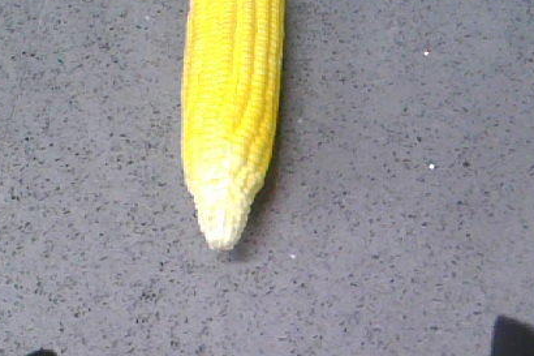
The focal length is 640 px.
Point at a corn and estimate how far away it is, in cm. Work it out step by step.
Position in the image: (237, 3)
Edge pixels: (181, 92), (278, 99)
Size in pixels = sqrt((278 - 181)^2 + (99 - 92)^2) = 97 px
True size ≈ 4.7 cm
Distance = focal length * true size / size in pixels = 640 * 4.7 / 97 = 31.0 cm
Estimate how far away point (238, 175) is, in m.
0.28
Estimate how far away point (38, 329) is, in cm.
27.7
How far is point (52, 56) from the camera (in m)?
0.37
